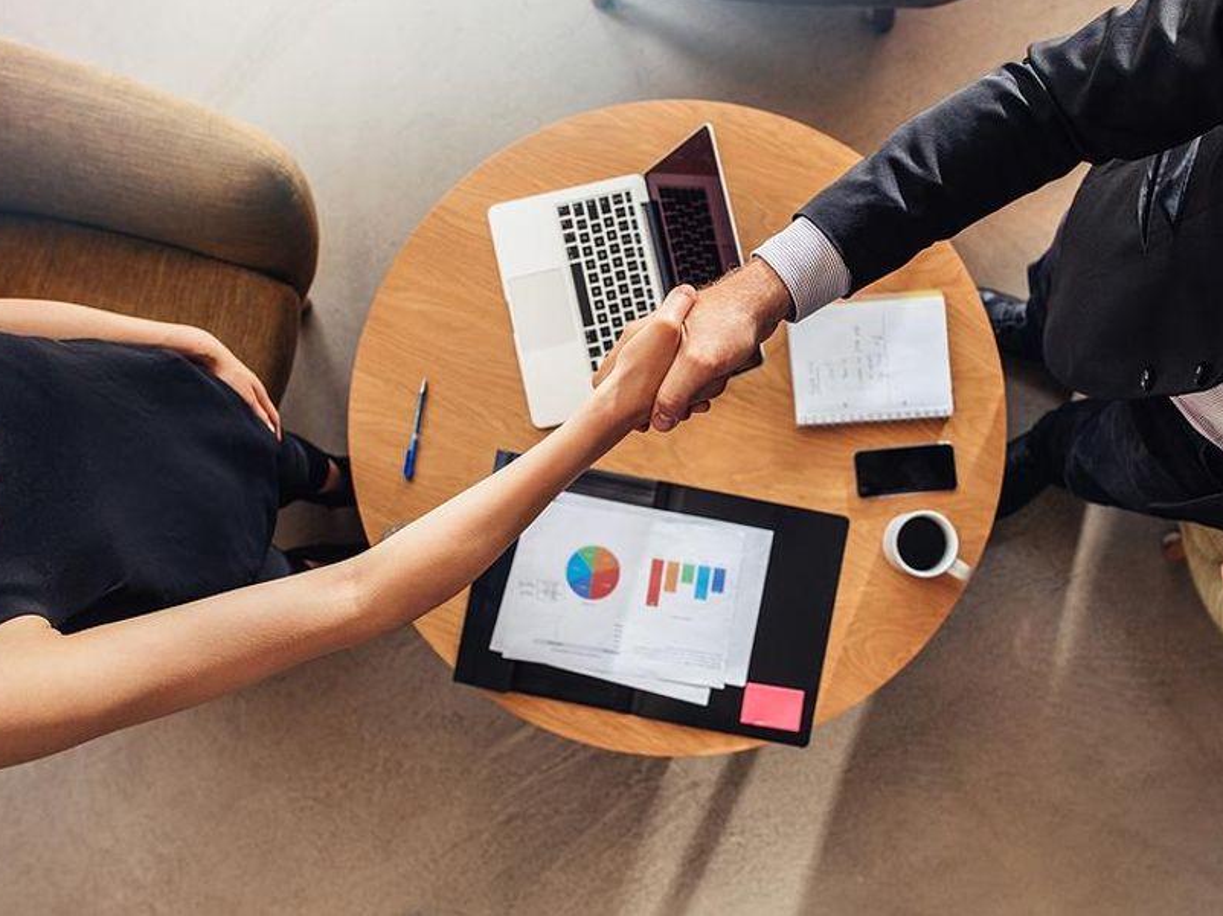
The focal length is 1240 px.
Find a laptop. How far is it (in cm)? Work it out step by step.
Location: (606, 265)
Edges: (517, 354), (719, 156)
Span in the image = sqrt((719 - 517)^2 + (354 - 156)^2) = 283 px
Physical span: about 39.3 cm
Depth = focal length * physical span / span in the image = 1240 * 39.3 / 283 = 172.2 cm
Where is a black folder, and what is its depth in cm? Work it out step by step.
Location: (775, 619)
Edges: (461, 640), (833, 607)
Span in the image = sqrt((833 - 461)^2 + (640 - 607)^2) = 373 px
Physical span: about 49.9 cm
Depth = focal length * physical span / span in the image = 1240 * 49.9 / 373 = 165.9 cm
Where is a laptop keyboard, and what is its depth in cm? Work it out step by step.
Location: (607, 267)
Edges: (600, 366), (601, 197)
Span in the image = sqrt((601 - 600)^2 + (366 - 197)^2) = 169 px
Physical span: about 23.5 cm
Depth = focal length * physical span / span in the image = 1240 * 23.5 / 169 = 172.4 cm
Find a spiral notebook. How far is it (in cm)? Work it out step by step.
Location: (873, 360)
Edges: (793, 378), (947, 343)
Span in the image = sqrt((947 - 793)^2 + (378 - 343)^2) = 158 px
Physical span: about 21.6 cm
Depth = focal length * physical span / span in the image = 1240 * 21.6 / 158 = 169.5 cm
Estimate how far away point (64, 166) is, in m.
1.82
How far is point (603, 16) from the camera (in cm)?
242.2
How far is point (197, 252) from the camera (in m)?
1.93
